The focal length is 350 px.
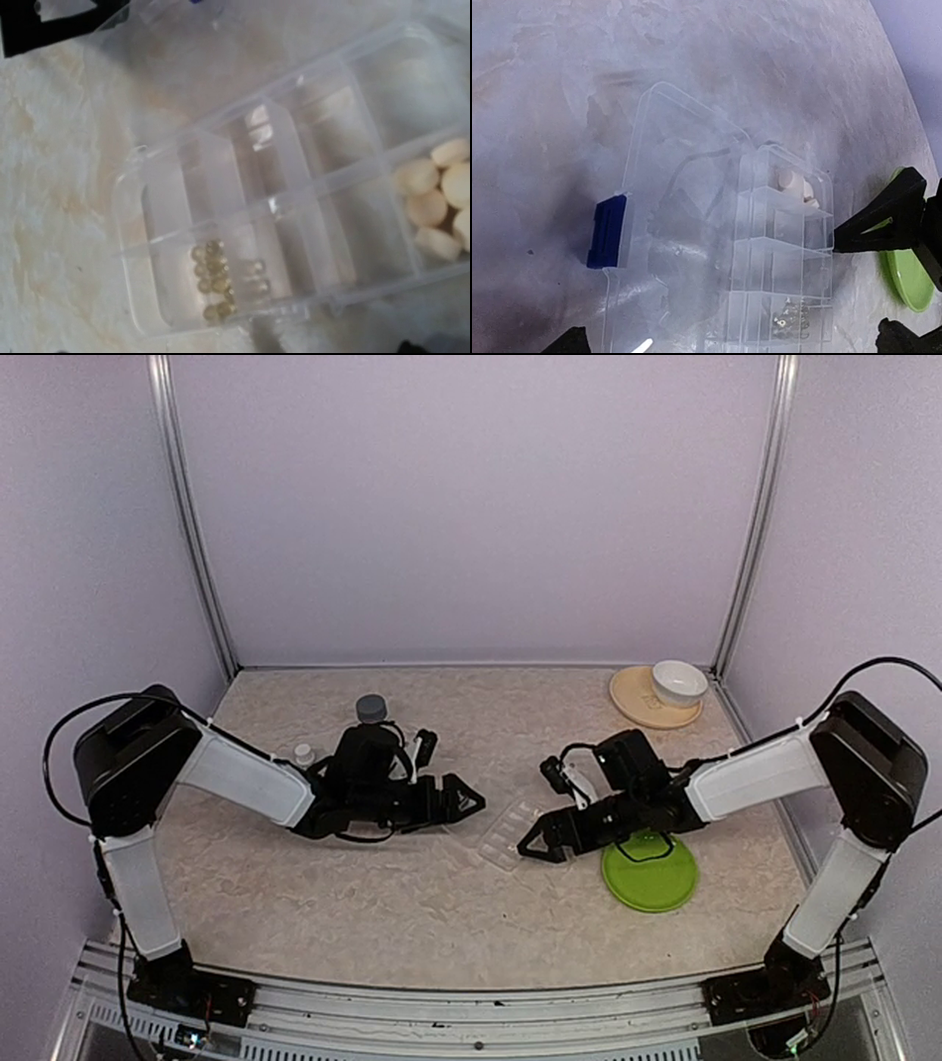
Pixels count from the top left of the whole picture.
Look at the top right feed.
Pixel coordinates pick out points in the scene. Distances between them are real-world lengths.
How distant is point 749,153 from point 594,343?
5.03 inches

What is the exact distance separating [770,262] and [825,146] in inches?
4.46

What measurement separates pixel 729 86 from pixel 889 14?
1.801 feet

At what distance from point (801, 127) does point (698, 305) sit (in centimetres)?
14.6

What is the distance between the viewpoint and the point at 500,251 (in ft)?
0.340

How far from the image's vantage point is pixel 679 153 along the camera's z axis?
0.164 meters

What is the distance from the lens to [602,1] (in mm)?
154

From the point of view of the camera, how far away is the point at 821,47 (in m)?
0.300

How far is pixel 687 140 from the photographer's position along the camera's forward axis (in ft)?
0.555

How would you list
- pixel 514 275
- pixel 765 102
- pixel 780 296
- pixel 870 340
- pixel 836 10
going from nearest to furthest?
1. pixel 514 275
2. pixel 780 296
3. pixel 765 102
4. pixel 870 340
5. pixel 836 10

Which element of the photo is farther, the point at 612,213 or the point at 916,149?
the point at 916,149

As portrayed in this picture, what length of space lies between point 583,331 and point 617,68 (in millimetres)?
112

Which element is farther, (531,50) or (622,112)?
(622,112)

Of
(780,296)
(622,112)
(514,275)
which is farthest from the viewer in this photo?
(780,296)

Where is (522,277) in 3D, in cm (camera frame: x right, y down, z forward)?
(-6.4, 3.4, 10.6)

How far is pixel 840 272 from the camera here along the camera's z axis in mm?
230

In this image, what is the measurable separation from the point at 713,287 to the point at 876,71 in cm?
37.0

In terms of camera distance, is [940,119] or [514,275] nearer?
[514,275]

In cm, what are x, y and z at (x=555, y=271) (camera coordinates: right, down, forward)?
(-5.4, 3.4, 11.4)

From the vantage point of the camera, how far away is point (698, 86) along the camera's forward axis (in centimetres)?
18.3

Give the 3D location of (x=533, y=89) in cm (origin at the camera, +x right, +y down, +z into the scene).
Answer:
(-6.9, -3.4, 12.4)

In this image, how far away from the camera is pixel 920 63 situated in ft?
1.783

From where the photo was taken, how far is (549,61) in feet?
0.428
